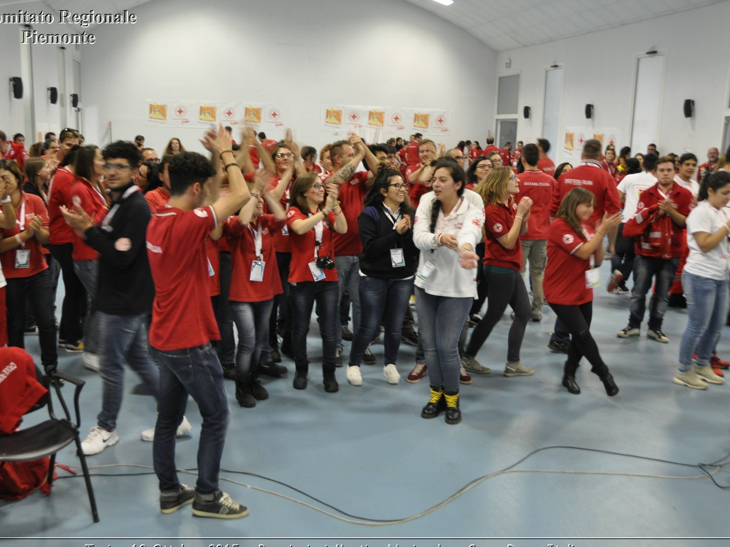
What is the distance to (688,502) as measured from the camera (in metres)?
3.16

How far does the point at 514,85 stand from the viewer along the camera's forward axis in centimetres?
1830

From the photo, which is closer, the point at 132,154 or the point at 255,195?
the point at 132,154

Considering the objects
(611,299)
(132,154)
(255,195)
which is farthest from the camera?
(611,299)

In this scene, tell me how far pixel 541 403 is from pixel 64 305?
148 inches

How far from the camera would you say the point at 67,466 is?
320 centimetres

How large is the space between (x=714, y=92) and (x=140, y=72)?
13273 millimetres

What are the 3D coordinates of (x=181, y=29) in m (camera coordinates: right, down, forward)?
(-4.87, -6.48, 16.18)

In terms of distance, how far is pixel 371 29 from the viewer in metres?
17.4

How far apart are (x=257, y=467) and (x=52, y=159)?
16.4 ft

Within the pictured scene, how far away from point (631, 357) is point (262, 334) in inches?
129

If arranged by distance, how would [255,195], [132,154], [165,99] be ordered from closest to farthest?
1. [132,154]
2. [255,195]
3. [165,99]

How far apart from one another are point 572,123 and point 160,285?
1469 centimetres

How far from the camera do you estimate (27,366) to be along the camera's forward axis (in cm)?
284

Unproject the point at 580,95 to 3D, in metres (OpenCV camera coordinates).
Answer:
(5.25, -4.34, 15.22)

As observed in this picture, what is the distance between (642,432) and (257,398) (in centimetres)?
251

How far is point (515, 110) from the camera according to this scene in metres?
18.3

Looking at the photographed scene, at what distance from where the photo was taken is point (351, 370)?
4.53 meters

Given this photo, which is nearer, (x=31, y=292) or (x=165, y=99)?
(x=31, y=292)

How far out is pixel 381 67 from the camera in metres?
17.6

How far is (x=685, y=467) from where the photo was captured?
353cm

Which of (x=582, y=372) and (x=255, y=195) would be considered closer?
(x=255, y=195)

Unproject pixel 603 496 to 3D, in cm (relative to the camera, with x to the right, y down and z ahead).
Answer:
(121, 114, 317)
